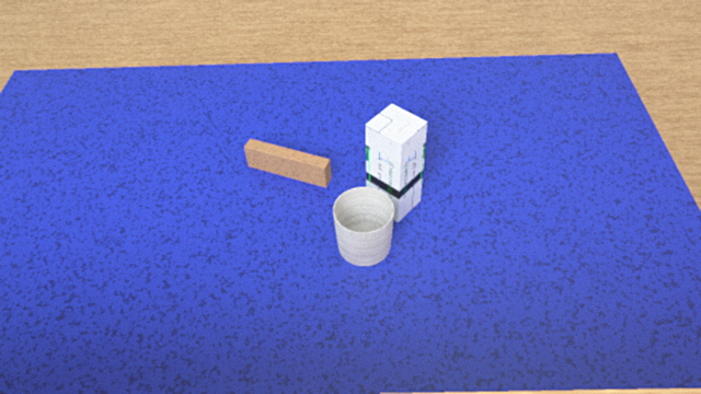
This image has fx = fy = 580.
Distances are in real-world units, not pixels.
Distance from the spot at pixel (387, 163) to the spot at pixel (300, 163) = 16cm
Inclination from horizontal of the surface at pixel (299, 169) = 90°
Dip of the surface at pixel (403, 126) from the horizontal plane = 0°
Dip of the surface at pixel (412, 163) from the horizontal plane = 90°
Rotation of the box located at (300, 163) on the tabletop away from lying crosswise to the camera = 22°
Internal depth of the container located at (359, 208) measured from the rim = 8cm
